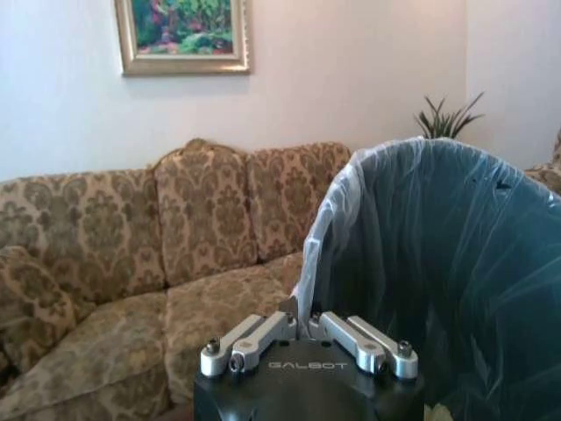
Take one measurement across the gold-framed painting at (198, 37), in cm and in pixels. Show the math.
Physical span ≈ 77.5 cm
Endpoints: (119, 37), (248, 37)
Span in the image = 248 − 119 = 129 px
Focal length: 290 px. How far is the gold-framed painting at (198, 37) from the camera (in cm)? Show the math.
Distance = focal length × physical span / span in the image = 290 × 77.5 / 129 = 174.2 cm
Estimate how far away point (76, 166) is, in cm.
164.9
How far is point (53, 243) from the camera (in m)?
1.37
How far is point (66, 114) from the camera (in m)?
1.61
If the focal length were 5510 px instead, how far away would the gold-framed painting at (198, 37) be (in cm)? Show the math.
Distance = focal length × physical span / span in the image = 5510 × 77.5 / 129 = 3310.3 cm
